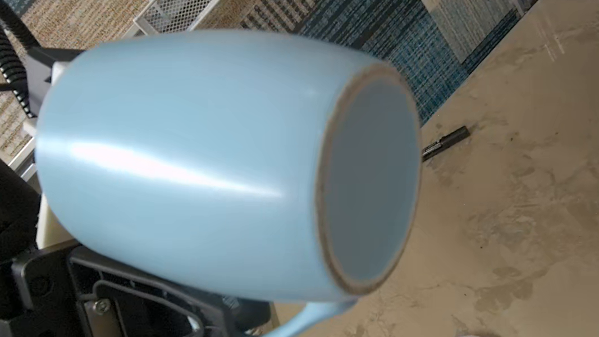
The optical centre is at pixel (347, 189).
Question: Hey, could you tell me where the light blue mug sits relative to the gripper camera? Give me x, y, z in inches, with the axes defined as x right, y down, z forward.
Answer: (-1.0, -0.2, 3.3)

